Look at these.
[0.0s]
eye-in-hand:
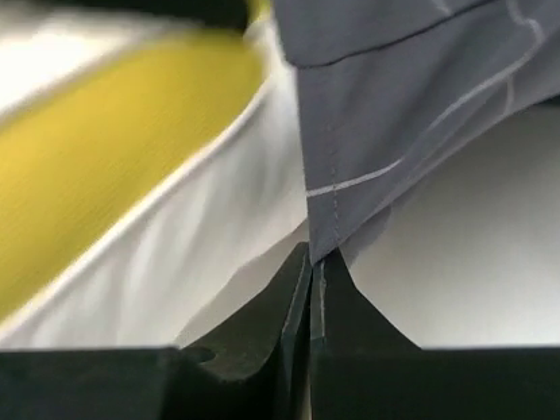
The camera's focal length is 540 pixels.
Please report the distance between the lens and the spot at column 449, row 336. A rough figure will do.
~0.21m.
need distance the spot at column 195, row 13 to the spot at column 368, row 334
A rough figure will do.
~0.10m.
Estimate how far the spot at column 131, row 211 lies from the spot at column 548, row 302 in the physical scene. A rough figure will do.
~0.16m.
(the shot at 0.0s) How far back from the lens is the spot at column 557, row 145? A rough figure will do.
~0.22m.
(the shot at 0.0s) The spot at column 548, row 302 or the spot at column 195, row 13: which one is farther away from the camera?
The spot at column 548, row 302.
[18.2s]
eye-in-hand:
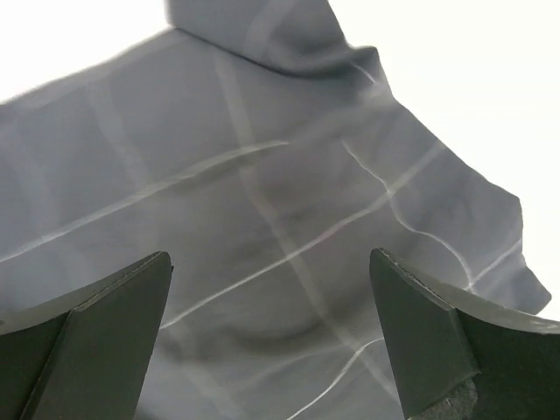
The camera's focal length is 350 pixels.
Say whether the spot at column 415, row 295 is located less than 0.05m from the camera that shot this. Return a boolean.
False
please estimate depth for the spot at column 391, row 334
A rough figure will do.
~0.12m.
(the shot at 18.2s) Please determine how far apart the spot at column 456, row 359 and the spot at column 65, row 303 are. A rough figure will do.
~0.10m.
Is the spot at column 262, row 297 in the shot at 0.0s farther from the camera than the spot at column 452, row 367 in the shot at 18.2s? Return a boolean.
True
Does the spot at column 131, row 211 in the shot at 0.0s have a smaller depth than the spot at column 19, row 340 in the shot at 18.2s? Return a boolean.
False
